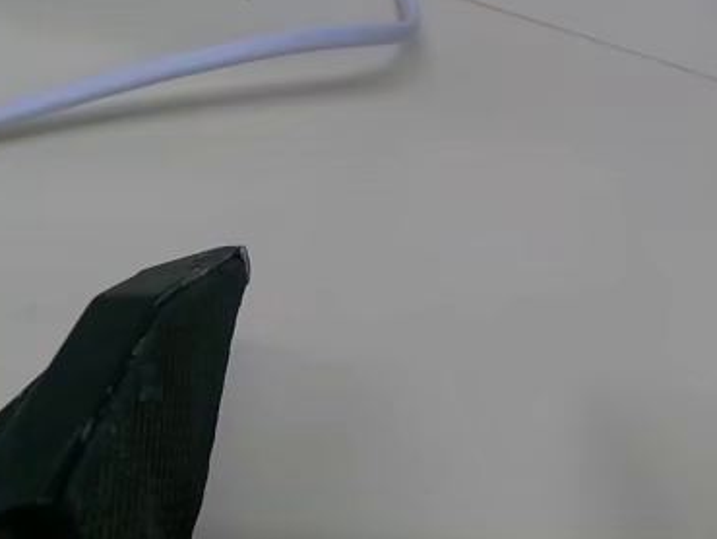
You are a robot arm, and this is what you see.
Tell me how far into the scene the point at column 578, row 74 sits, measured from the camera. Reply in plain English.
The point at column 578, row 74 appears at a camera distance of 23.9 centimetres.
Which is nearer to us in this shot, the point at column 347, row 61 or the point at column 97, row 103? Reply in plain English.
Between the point at column 97, row 103 and the point at column 347, row 61, the nearer to the camera turns out to be the point at column 97, row 103.
What's the distance to the point at column 187, row 522 from the camera position? Reply in plain English.
The distance between the camera and the point at column 187, row 522 comes out to 8.5 centimetres.
i need the depth for the point at column 405, row 43
Reply in plain English.
The camera is separated from the point at column 405, row 43 by 22.3 centimetres.
